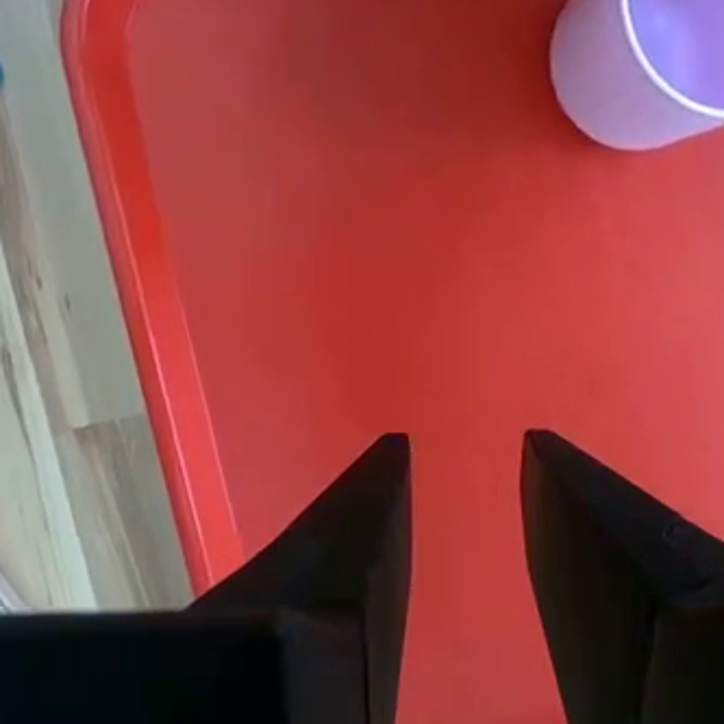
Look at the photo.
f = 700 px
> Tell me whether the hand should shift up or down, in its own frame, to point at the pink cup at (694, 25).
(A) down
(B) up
(B) up
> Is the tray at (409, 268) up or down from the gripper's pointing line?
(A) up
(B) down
(B) down
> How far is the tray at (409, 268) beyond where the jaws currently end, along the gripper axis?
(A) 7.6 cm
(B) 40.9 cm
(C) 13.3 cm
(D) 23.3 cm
(D) 23.3 cm
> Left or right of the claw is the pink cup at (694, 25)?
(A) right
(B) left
(A) right
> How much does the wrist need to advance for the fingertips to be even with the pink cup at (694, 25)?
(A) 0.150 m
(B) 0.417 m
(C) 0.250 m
(C) 0.250 m
